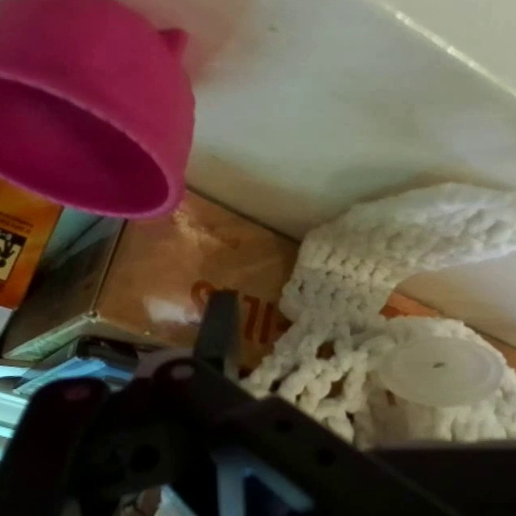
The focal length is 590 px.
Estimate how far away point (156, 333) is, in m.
0.193
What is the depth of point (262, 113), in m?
0.159
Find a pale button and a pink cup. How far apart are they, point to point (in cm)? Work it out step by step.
Pale button: at (439, 372), depth ≈ 17.3 cm
Pink cup: at (92, 50), depth ≈ 11.6 cm
Gap across the image ≈ 11.3 cm
Depth gap = 17.3 - 11.6 = 5.7 cm
Total distance = √(gap across the image² + depth gap²) = √(11.3² + 5.7²) = 12.7 cm
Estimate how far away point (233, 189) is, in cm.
20.4
